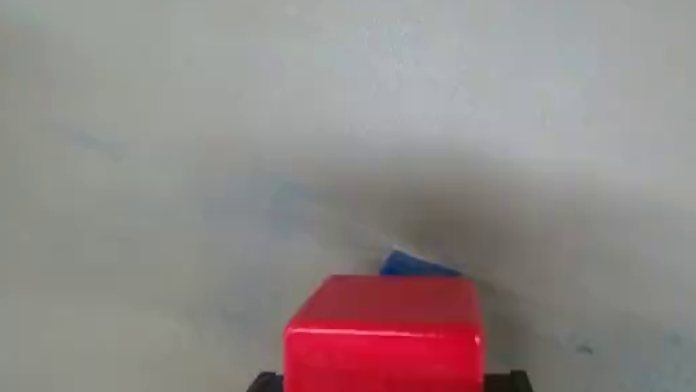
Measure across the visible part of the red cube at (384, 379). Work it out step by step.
Actual span ≈ 4.4 cm
Opposite edges: (283, 376), (483, 383)
Apparent span = √((483 - 283)² + (383 - 376)²) = 200 px
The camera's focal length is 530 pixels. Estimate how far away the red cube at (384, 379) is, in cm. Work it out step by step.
Distance from the camera = focal length × actual span / apparent span = 530 × 4.4 / 200 = 11.7 cm
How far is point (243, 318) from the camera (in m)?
0.236
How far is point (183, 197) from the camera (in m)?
0.230
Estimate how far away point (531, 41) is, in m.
0.213
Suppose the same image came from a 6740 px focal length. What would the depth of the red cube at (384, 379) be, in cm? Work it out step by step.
Distance from the camera = focal length × actual span / apparent span = 6740 × 4.4 / 200 = 148.3 cm
